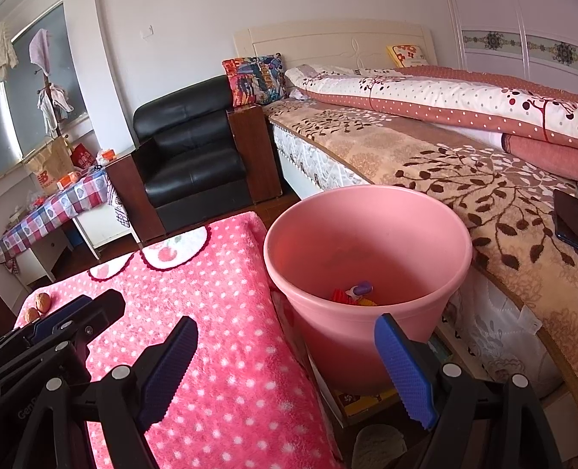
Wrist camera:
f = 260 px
further back: the point at (469, 57) or the pink bucket at (369, 266): the point at (469, 57)
further back: the bed at (483, 181) or the point at (80, 247): the point at (80, 247)
further back: the point at (223, 192) or the point at (345, 262): the point at (223, 192)
further back: the point at (409, 206) or the point at (366, 45): the point at (366, 45)
measured depth of the point at (312, 266): 371 mm
line length the point at (469, 57) to the bed at (483, 181): 2833 mm
